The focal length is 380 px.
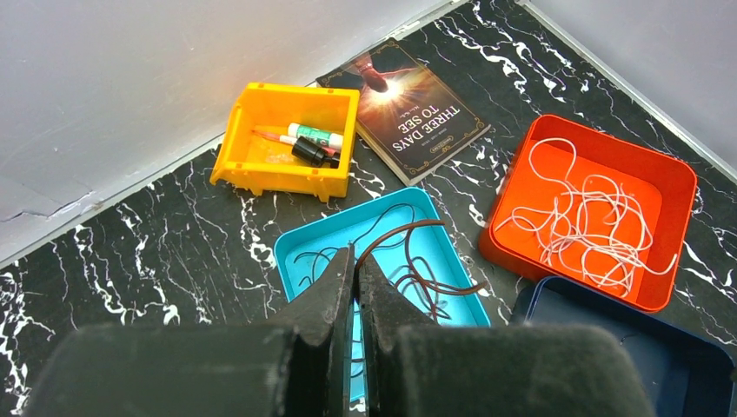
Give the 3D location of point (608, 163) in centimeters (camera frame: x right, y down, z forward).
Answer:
(31.2, -6.1, 47.0)

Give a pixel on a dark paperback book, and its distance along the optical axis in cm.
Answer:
(418, 114), 51.6 cm

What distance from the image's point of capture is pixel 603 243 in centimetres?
44.1

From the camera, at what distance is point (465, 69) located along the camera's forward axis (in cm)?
55.1

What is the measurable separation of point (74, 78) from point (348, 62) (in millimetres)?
337

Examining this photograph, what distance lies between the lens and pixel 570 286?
1.267ft

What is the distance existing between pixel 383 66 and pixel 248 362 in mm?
566

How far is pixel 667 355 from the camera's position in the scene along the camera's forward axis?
1.298ft

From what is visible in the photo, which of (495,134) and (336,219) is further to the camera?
(495,134)

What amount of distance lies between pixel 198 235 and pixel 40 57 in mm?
237

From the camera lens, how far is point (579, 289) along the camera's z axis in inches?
15.06

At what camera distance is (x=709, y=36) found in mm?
448

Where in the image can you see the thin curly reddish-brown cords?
[418,224]

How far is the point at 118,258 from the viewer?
0.47 metres

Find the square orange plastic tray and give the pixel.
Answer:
(504,229)

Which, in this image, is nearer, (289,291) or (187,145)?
(289,291)

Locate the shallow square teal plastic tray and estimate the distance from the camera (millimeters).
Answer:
(348, 220), 442 millimeters

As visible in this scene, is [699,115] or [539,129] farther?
[699,115]

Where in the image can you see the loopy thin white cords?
(591, 218)

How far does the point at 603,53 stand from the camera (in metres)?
0.56

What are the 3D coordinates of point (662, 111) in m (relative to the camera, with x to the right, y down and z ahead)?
(0.429, -0.143, 0.529)

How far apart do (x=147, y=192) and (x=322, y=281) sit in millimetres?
487

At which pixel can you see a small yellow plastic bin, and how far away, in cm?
(279,178), 44.3 cm
